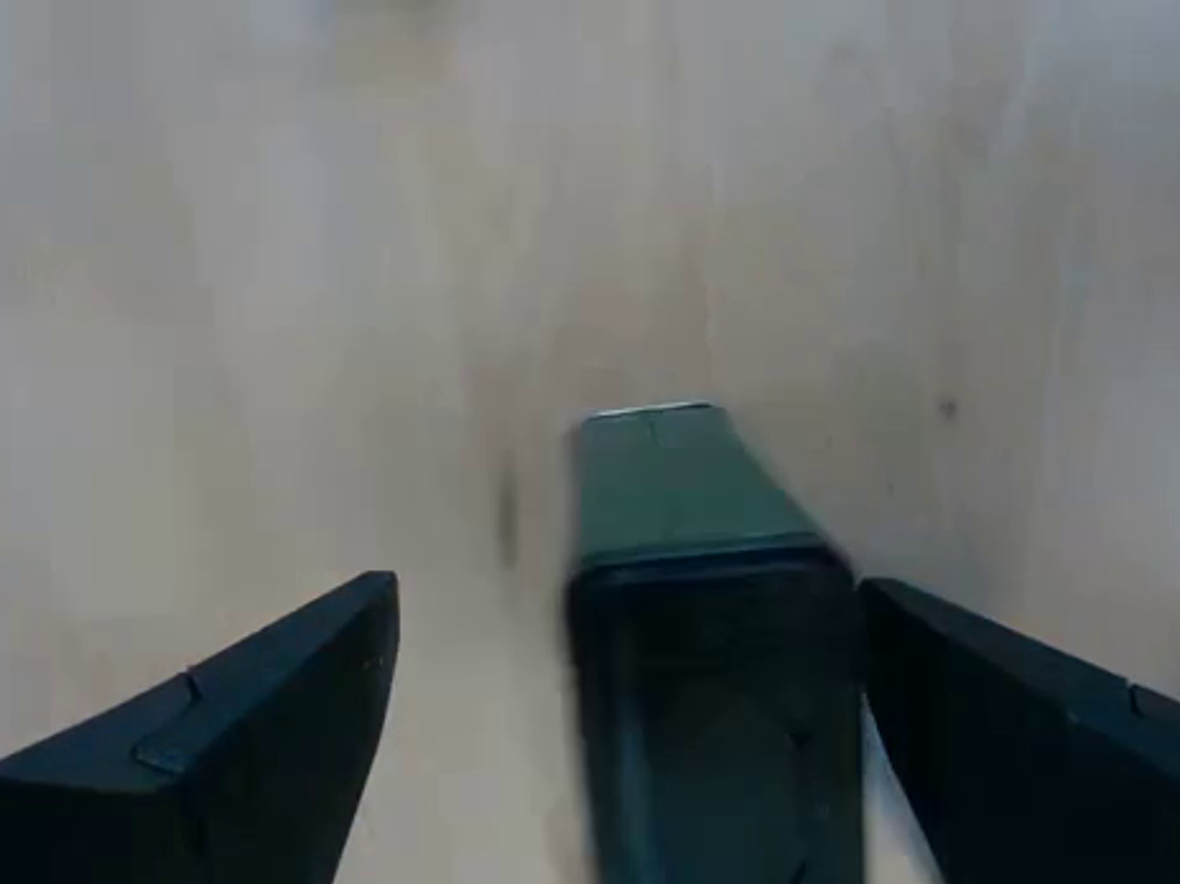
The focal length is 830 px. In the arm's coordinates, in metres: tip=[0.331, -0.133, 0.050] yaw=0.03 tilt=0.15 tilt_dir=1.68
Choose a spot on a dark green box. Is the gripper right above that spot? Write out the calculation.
Dark green box: pixel (707, 663)
Where the gripper would land: (624, 610)
Gap right in the picture ≈ 0.007 m
Gap up in the picture ≈ 0.004 m
Picture right, in the arm's axes = (cos(yaw), sin(yaw)) = (cos(0.03), sin(0.03)) = (1.000, 0.030)
Picture up, in the arm's axes = (-sin(yaw), cos(yaw)) = (-0.030, 1.000)
Move = gap right · picture right + gap up · picture up = 0.007 · (1.000, 0.030) + 0.004 · (-0.030, 1.000) = (0.007, 0.004) m
New position = tip + move = (0.331, -0.133) + (0.007, 0.004) = (0.338, -0.129) m
Distance to move = √(0.007² + 0.004²) = 0.008 m
Lined up (within 0.02 m)? 0.008 < 0.02, so yes
